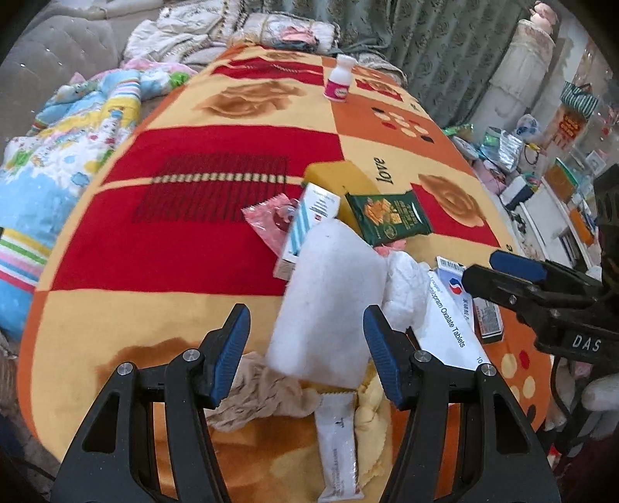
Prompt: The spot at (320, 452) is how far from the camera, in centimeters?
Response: 11

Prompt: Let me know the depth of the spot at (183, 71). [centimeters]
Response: 67

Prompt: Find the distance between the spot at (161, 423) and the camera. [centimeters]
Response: 11

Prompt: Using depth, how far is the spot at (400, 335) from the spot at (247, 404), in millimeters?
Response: 85

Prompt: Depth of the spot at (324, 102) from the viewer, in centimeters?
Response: 40

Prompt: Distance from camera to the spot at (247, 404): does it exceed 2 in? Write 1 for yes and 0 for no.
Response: 1

